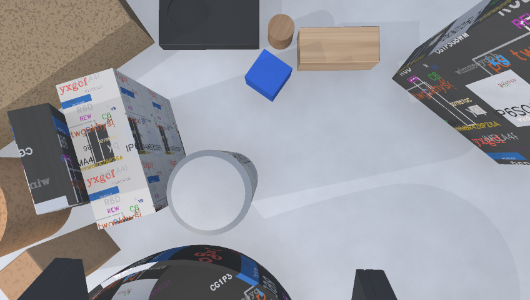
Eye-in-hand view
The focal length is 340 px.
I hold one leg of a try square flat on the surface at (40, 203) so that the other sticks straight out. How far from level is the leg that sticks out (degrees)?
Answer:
72
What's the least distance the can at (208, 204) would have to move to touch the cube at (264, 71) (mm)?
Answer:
60
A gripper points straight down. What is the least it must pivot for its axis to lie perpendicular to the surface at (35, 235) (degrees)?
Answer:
88
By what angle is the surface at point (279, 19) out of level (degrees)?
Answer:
0
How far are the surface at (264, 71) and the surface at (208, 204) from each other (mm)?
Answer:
151
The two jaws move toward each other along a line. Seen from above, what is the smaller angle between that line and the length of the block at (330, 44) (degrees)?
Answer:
3
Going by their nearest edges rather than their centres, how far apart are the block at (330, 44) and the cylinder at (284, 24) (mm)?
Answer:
4
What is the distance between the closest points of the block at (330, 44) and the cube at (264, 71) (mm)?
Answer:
8
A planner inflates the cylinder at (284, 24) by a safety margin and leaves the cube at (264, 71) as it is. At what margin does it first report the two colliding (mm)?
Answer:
14
